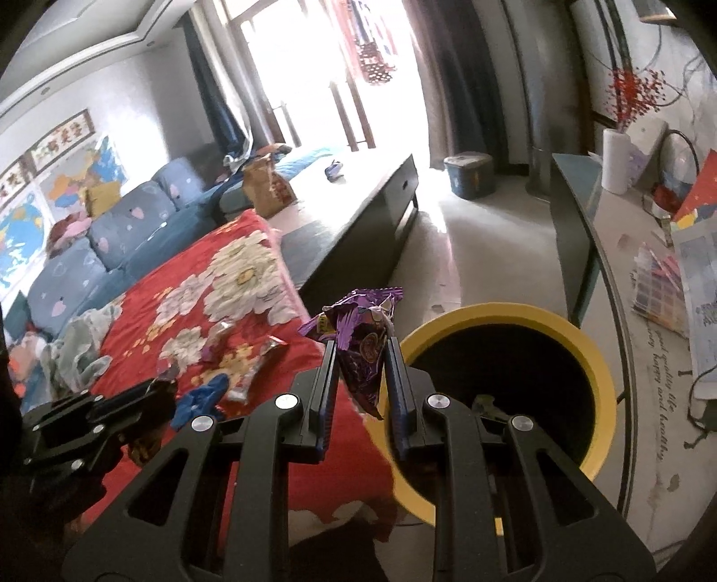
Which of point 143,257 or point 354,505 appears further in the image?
point 143,257

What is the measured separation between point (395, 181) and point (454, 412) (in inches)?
49.47

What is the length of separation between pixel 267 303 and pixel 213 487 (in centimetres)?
32.6

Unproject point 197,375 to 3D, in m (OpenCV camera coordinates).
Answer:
(-0.204, 0.115, 0.295)

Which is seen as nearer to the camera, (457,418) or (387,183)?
(457,418)

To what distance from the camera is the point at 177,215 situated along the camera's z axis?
2.060 m

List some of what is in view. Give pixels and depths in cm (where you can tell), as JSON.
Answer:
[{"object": "blue sofa", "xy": [112, 233]}, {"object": "crumpled purple snack wrapper", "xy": [363, 331], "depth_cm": 10.8}, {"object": "dark low table", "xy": [359, 224], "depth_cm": 88.9}, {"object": "bin", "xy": [603, 367]}]

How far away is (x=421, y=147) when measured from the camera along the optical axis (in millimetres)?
2147

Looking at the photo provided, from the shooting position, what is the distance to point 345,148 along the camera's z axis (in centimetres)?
224.3

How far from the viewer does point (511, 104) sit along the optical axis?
133.5cm

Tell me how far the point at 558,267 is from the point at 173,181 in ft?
10.732

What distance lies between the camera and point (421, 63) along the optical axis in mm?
1362

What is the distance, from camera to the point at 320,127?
94.42 inches

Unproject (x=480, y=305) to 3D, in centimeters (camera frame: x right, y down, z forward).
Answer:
(15.5, 2.5, 32.7)

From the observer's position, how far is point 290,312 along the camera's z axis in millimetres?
335

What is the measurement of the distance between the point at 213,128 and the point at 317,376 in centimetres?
307.4

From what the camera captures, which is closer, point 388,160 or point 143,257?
point 388,160

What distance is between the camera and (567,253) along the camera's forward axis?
745 millimetres
